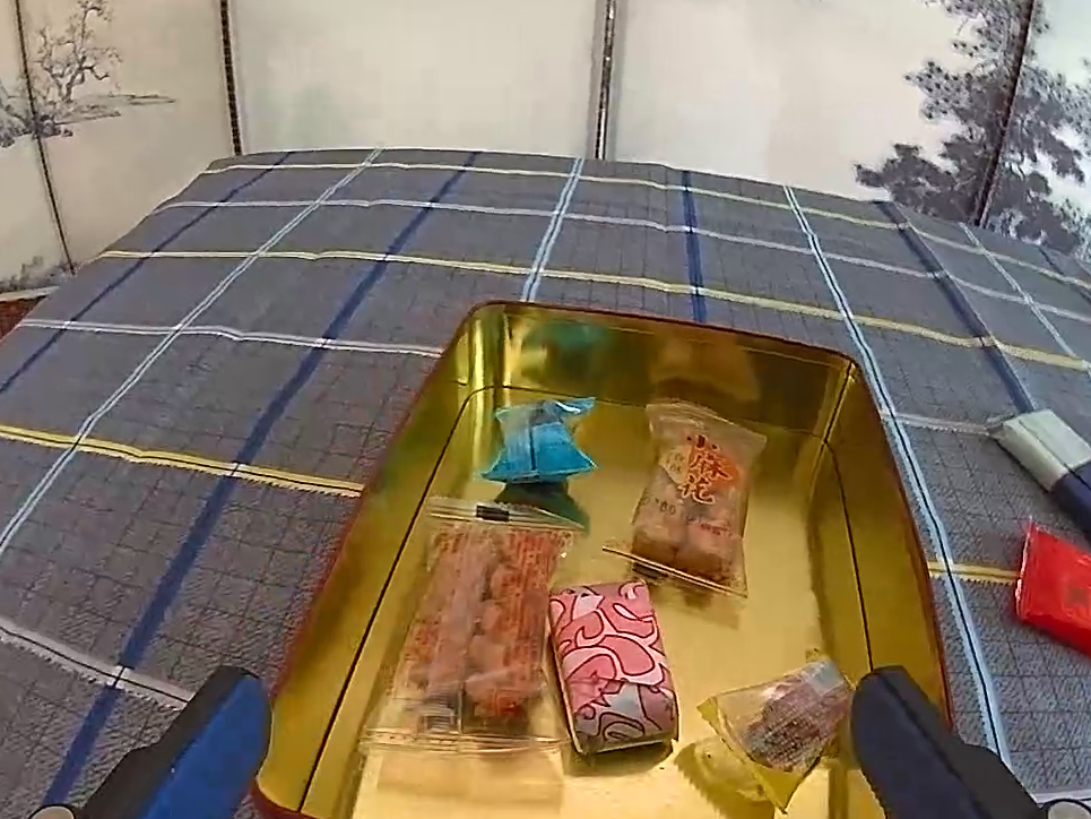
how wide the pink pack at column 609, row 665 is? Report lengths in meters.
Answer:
0.033 meters
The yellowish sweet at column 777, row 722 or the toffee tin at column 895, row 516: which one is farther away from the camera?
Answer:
the toffee tin
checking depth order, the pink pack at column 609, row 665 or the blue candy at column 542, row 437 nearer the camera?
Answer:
the pink pack
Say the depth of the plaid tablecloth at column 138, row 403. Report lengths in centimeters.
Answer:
31.8 centimeters
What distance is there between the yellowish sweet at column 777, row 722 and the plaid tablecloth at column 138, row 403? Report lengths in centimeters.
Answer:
33.3 centimeters
